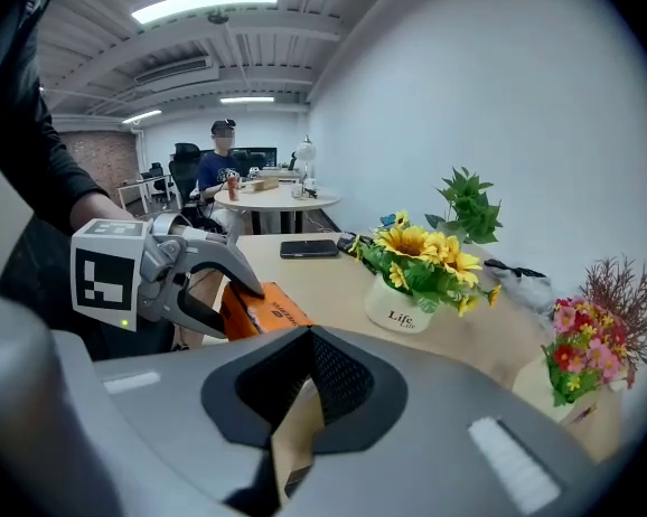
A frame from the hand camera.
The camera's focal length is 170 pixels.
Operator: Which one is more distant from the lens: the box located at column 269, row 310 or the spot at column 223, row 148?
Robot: the spot at column 223, row 148
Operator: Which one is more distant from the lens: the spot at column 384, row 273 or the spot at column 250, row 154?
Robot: the spot at column 250, row 154
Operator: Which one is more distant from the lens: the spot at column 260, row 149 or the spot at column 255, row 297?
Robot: the spot at column 260, row 149
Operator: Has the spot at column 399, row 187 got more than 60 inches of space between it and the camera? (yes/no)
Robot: no
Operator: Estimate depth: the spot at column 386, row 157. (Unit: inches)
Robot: 46.0 inches
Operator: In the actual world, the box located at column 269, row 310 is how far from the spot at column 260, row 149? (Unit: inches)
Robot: 169.0 inches
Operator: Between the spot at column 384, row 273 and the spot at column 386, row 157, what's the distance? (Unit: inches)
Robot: 50.4 inches
